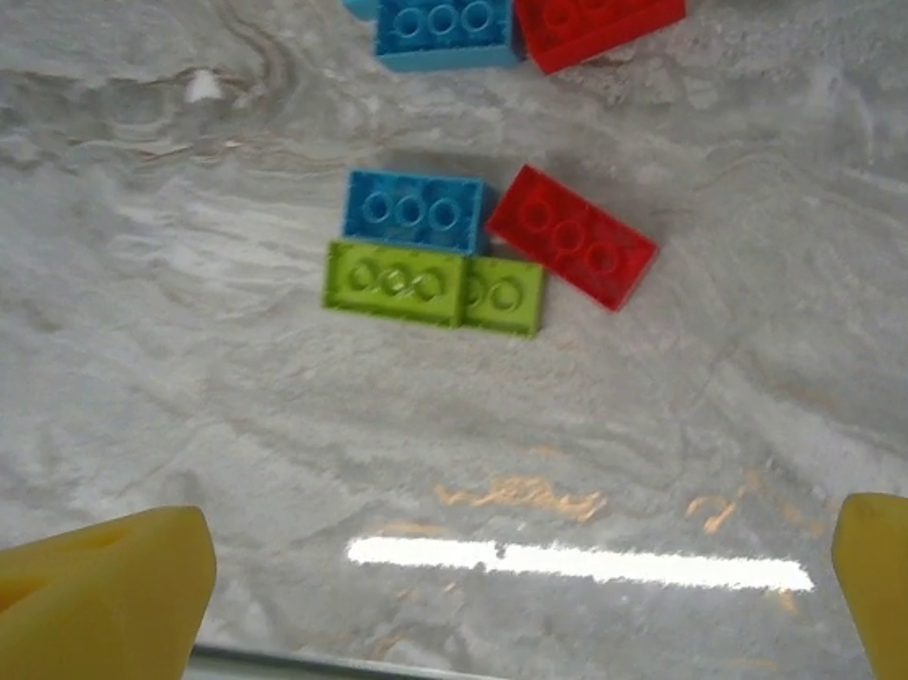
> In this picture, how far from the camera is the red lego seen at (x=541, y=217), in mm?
258 mm
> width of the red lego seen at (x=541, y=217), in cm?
3.0 cm
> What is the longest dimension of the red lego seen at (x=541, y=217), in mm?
64 mm
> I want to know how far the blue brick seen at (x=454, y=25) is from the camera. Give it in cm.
27.2 cm
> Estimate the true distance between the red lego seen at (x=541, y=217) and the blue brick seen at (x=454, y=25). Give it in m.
0.093 m
